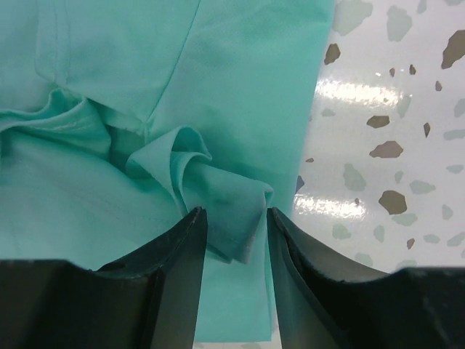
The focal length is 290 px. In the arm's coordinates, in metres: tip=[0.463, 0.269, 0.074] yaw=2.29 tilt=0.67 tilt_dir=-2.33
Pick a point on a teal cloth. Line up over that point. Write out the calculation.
Teal cloth: at (176, 109)
Spot straight below the gripper: (236, 208)
Offset right in the image ≈ -0.038 m
Offset up in the image ≈ 0.053 m
Image right, in the arm's axes = (cos(yaw), sin(yaw)) = (cos(2.29), sin(2.29)) = (-0.659, 0.752)
Image up, in the arm's axes = (-sin(yaw), cos(yaw)) = (-0.752, -0.659)
Move = offset right × image right + offset up × image up = -0.038 × (-0.659, 0.752) + 0.053 × (-0.752, -0.659) = (-0.015, -0.064) m
Target = tip + move = (0.463, 0.269) + (-0.015, -0.064) = (0.448, 0.205) m
Distance to move = √((-0.015)² + (-0.064)²) = 0.066 m
Lined up before moving (within 0.02 m)? 0.066 ≥ 0.02, so no
